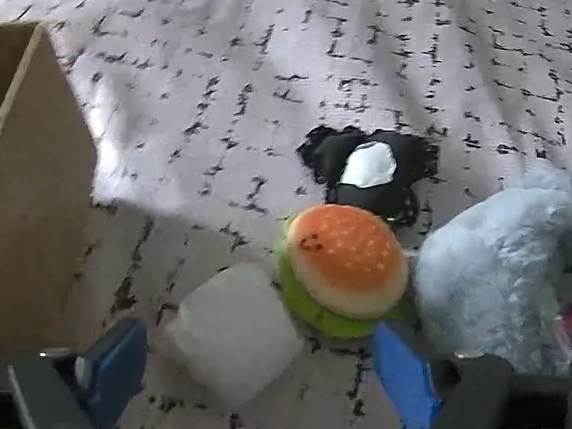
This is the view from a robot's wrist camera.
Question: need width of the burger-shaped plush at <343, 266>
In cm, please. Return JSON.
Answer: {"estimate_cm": 4.9}

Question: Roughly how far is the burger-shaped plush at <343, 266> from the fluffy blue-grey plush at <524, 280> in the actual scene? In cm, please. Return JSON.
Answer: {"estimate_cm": 6.6}

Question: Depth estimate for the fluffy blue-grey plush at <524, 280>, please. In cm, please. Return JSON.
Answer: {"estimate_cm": 16.6}

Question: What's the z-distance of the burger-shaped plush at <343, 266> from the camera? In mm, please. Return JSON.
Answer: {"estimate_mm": 203}

